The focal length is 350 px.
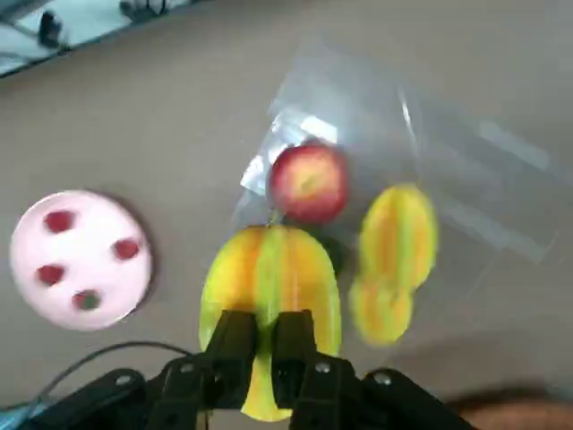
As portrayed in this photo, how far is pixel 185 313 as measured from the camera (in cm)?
50.9

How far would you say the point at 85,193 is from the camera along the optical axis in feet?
1.53

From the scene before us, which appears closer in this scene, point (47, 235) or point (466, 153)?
point (466, 153)

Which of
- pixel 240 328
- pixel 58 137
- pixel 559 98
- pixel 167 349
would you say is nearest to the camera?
pixel 240 328

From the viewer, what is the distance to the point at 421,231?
0.32 metres

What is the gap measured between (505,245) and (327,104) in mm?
305

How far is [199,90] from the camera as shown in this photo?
0.45m

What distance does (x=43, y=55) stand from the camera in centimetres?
46.0

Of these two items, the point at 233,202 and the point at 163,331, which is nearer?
the point at 233,202

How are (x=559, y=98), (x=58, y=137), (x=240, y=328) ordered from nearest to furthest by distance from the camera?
(x=240, y=328) < (x=559, y=98) < (x=58, y=137)

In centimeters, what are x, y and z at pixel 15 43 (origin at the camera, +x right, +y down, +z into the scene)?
(-36.3, -23.2, 45.7)

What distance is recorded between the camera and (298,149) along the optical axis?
309mm

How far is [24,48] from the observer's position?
458 mm

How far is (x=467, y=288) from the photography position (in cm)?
47.8

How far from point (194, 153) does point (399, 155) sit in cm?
27.3

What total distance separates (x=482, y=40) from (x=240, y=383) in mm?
486

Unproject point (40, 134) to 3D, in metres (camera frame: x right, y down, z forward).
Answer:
(-0.345, -0.117, 0.476)

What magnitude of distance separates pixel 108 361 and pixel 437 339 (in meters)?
0.49

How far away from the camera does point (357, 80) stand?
1.447 feet

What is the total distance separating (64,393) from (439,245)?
24.22 inches

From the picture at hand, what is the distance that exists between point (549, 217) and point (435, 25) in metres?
0.29

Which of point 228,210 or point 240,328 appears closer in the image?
point 240,328

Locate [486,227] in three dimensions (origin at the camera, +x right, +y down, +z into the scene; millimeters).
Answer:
(265, 12, 463)
